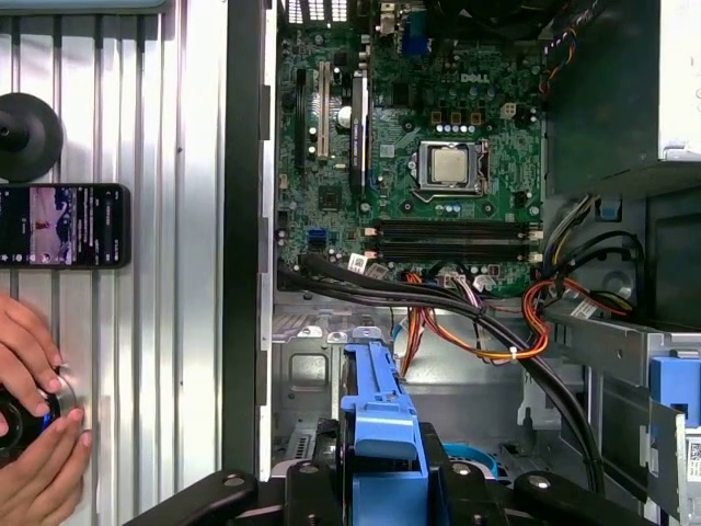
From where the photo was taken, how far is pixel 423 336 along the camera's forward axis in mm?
415

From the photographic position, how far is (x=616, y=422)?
29.1 cm

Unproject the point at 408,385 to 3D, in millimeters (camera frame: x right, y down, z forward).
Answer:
(55, 112, 415)

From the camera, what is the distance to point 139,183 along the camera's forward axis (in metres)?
0.41

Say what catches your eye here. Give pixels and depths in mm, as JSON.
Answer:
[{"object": "drive cage", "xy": [319, 363], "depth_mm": 411}, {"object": "phone", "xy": [60, 225], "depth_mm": 398}]

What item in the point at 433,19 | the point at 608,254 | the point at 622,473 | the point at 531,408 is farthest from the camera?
the point at 608,254

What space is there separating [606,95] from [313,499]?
0.34 meters

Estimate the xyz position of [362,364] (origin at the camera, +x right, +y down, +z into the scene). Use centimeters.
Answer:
(0.5, 4.5, 20.4)

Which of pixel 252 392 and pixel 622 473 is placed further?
pixel 622 473

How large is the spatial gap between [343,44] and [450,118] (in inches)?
4.74

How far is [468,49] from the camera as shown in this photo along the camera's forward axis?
15.64 inches

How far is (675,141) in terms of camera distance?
25.9 centimetres

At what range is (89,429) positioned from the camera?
41.4cm

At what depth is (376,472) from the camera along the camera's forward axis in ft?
0.39

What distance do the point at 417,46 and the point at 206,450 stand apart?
1.400ft

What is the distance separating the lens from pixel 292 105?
393 millimetres

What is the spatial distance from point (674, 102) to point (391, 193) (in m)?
0.21
